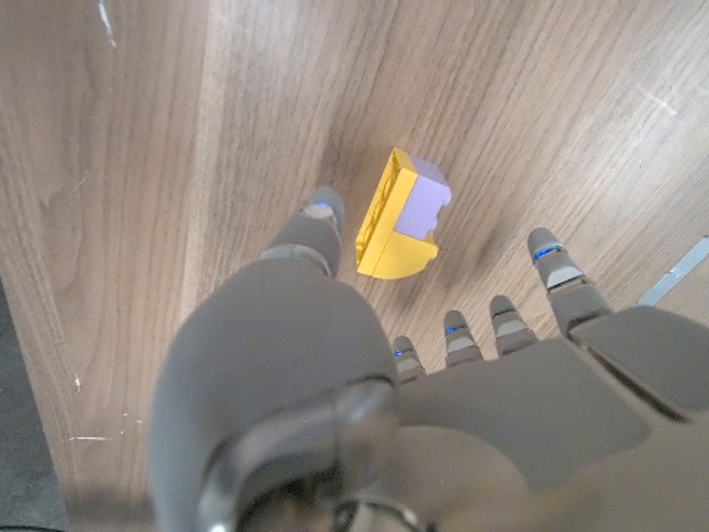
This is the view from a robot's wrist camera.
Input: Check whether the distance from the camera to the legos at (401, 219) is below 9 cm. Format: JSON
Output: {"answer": false}
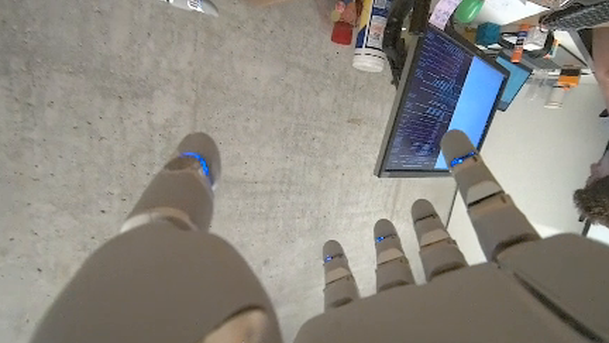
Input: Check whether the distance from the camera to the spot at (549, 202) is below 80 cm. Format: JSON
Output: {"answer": false}
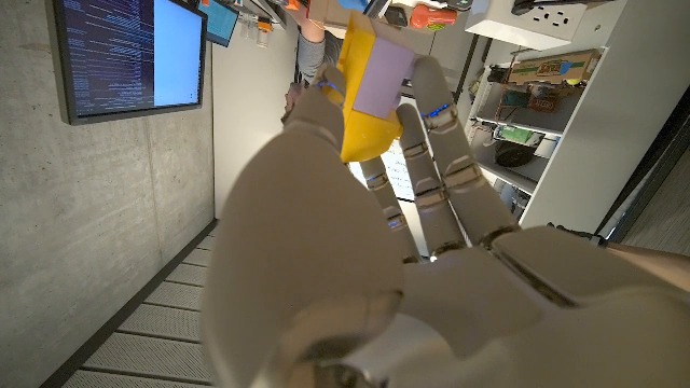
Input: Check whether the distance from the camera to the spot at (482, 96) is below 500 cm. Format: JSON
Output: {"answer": true}
